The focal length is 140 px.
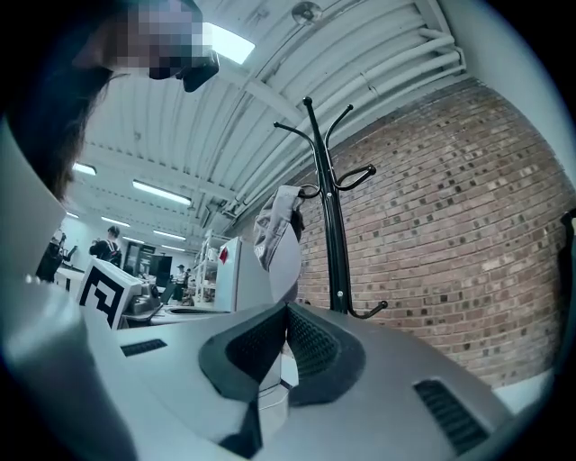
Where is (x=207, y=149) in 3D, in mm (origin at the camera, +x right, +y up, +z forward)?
(-1142, 1127, 1577)

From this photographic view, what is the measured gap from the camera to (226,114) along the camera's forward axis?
1190 millimetres

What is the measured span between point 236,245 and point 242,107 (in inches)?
58.75

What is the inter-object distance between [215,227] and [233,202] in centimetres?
140.2

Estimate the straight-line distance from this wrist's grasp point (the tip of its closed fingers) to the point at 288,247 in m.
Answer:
0.157

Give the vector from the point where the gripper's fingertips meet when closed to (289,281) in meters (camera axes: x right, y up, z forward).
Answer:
(0.008, -0.037, 0.124)

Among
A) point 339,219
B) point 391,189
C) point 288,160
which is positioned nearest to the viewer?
point 339,219

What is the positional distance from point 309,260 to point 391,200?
0.838 metres

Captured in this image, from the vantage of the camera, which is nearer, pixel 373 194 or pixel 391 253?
pixel 391 253

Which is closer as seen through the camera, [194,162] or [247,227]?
[194,162]

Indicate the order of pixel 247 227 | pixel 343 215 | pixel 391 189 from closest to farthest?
1. pixel 391 189
2. pixel 343 215
3. pixel 247 227

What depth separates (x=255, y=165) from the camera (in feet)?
6.317

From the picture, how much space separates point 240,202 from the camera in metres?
2.215

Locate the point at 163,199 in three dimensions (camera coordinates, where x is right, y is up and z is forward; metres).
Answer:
(-2.772, 0.681, 2.334)

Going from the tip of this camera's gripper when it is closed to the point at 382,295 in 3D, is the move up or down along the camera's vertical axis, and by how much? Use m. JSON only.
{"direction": "down", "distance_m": 0.361}

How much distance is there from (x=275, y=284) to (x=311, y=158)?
1632 mm

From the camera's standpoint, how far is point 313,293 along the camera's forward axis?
1095 millimetres

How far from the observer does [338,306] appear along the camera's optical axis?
0.276 meters

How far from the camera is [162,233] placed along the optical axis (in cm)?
281.3

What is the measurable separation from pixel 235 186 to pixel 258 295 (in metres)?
1.958

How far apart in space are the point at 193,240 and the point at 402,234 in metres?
4.319

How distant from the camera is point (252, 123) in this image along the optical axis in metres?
1.356

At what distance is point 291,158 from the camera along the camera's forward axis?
1461 mm

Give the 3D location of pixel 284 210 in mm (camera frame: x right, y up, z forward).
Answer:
(-9, 45, 304)

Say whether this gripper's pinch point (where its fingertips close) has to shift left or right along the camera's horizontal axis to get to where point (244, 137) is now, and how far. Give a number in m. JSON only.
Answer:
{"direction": "left", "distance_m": 0.568}

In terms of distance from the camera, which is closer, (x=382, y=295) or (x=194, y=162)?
(x=382, y=295)

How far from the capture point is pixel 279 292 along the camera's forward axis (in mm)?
234
